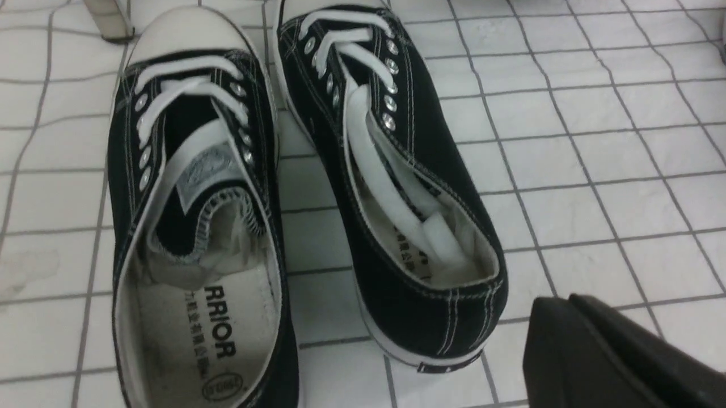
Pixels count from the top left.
Question: Distance of the shoes at (x=396, y=170) from camera < 16 centimetres? (Y/N)
Answer: N

Question: Distance of point (x=319, y=22) from camera < 53 centimetres? (Y/N)
Answer: Y

Question: Distance of point (x=616, y=338) from camera < 18 centimetres? (Y/N)
Answer: Y

Question: Distance of point (x=689, y=288) from camera < 43 centimetres? (Y/N)
Answer: Y

Question: Distance of point (x=347, y=86) from camera < 20 centimetres? (Y/N)
Answer: N

